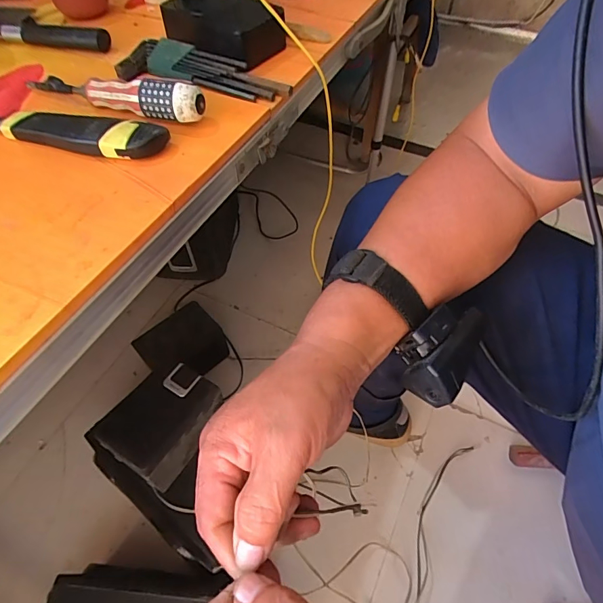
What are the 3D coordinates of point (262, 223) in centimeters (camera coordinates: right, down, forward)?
(-10.2, -20.3, 105.4)

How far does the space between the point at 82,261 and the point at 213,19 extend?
0.29 metres

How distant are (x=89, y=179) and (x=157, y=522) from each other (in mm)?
473

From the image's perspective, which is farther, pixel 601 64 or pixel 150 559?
pixel 150 559

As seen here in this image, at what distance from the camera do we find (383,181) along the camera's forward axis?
1.292 feet

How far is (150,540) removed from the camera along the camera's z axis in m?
0.62

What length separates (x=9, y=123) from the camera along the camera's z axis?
335 millimetres

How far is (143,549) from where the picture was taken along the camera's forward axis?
612 millimetres

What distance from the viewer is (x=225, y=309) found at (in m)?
0.87

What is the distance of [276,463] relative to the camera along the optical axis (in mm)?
194

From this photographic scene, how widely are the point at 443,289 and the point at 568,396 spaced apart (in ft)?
0.56

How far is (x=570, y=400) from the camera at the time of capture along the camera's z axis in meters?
0.34

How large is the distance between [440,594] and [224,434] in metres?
0.58

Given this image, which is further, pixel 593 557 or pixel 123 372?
pixel 123 372

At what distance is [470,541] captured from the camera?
63.5 cm

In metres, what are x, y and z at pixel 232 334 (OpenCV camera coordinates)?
(-0.141, 0.067, 0.815)

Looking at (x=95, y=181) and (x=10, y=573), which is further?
(x=10, y=573)

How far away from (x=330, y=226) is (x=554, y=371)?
0.73 metres

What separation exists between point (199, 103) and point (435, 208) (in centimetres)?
21.5

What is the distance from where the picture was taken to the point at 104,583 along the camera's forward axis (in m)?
0.51

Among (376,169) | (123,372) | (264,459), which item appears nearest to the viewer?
(264,459)

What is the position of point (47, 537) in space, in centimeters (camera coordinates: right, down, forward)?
(-40.0, 37.1, 63.2)

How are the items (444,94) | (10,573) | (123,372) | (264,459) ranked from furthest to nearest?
(444,94) > (123,372) > (10,573) > (264,459)
